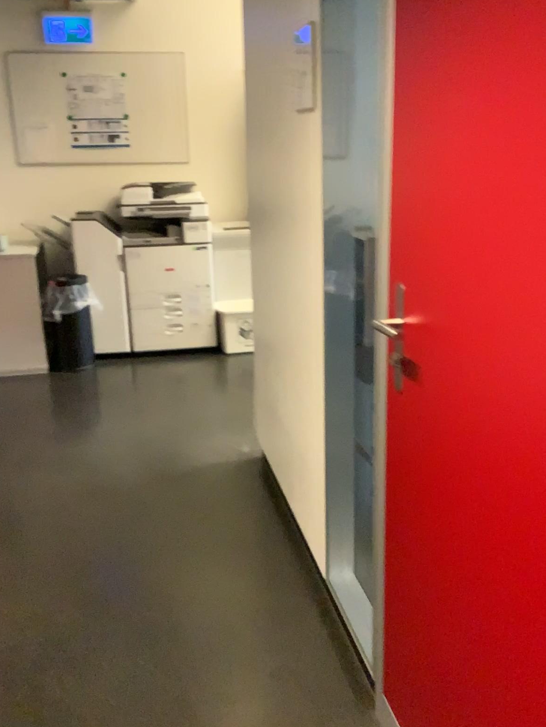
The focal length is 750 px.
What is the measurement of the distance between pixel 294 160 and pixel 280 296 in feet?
1.66

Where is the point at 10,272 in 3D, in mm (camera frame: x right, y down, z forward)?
(-1618, -562, 4673)

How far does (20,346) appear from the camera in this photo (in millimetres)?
4799

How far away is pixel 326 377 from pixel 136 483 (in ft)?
4.45

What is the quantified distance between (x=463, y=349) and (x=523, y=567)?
0.36 metres

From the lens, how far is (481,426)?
1202 mm

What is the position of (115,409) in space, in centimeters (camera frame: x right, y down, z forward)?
(-88, 26, 421)

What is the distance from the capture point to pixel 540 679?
1073mm

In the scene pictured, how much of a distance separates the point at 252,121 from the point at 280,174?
0.26m

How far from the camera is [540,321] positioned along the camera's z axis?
99 centimetres

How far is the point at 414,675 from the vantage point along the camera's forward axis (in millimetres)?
1624

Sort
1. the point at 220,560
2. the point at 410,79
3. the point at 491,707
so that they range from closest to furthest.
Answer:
the point at 491,707, the point at 410,79, the point at 220,560

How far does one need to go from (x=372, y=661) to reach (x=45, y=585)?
1.15 meters

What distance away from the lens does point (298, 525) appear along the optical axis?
8.88ft

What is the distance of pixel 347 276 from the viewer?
212cm

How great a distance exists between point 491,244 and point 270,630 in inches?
61.1

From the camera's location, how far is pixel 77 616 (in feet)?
7.72

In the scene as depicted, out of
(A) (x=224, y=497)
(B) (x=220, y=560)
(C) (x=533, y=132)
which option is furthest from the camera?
(A) (x=224, y=497)

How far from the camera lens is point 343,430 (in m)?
2.27

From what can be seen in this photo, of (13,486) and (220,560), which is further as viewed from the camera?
(13,486)

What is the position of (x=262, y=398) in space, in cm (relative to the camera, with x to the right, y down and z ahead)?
(-4, 16, 332)

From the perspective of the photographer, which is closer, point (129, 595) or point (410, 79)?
point (410, 79)

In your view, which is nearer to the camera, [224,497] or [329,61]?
[329,61]
